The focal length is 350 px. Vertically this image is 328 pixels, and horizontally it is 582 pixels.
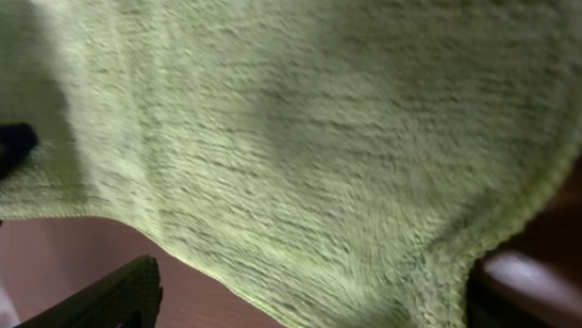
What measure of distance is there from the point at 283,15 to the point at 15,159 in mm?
198

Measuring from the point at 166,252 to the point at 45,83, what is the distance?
0.123 m

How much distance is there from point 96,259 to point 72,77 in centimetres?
15.6

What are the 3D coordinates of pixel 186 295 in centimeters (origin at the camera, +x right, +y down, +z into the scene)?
(-5.8, 7.3, 19.4)

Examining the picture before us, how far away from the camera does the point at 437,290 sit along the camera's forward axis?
88 millimetres

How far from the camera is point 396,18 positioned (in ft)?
0.259

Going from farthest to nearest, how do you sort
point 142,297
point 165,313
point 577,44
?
1. point 165,313
2. point 142,297
3. point 577,44

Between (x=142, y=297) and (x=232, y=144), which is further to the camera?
(x=232, y=144)

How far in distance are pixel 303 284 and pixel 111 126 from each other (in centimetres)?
12.8

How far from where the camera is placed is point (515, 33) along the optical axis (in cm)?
6.6

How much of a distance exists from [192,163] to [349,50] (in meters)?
0.085

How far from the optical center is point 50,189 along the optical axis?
0.214 m

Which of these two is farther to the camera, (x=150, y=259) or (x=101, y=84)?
(x=101, y=84)

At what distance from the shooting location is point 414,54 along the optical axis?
3.10 inches

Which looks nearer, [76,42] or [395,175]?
[395,175]

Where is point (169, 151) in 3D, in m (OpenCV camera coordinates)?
(-0.053, -0.005, 0.151)

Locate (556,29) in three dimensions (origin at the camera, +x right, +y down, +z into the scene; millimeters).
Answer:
(49, -25, 62)

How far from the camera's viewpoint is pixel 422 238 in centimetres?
9.0

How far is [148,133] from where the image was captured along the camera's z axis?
0.515ft

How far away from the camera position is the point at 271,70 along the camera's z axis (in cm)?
10.5

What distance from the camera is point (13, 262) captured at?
1.774 ft

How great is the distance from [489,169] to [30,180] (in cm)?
24.3

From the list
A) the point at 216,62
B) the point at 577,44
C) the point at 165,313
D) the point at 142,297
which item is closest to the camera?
the point at 577,44
